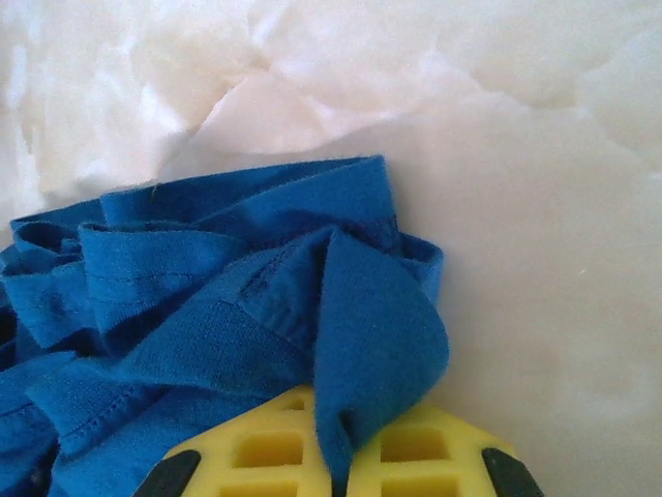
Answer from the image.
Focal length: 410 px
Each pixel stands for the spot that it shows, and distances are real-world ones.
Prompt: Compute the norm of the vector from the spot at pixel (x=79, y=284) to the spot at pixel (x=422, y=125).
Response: 10.6 cm

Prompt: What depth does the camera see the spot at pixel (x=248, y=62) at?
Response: 10.2 cm

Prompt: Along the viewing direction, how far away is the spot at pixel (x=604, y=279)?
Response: 6.8 cm

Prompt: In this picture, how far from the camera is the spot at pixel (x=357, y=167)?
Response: 8.4 cm

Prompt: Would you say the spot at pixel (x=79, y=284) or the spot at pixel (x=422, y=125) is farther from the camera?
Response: the spot at pixel (x=79, y=284)

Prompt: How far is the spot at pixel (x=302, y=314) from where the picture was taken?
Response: 8.9 cm

